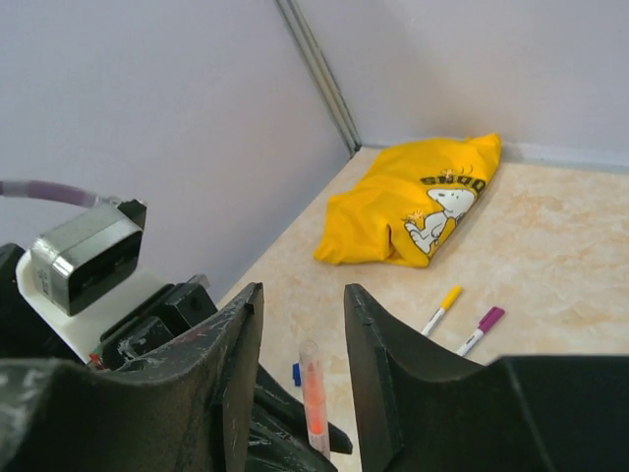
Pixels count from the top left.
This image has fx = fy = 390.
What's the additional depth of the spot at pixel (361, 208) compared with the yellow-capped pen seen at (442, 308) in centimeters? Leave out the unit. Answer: 17.1
